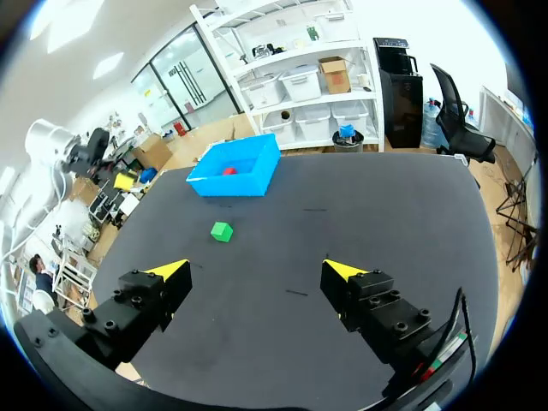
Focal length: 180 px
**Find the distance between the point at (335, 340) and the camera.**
17.6 centimeters

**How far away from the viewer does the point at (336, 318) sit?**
19.8 centimeters

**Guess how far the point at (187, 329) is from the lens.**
25.4 centimeters

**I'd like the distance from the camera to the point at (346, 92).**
106.9 centimeters

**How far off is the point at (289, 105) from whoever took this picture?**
128.7 centimeters

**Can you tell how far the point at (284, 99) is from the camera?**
132.5 centimeters

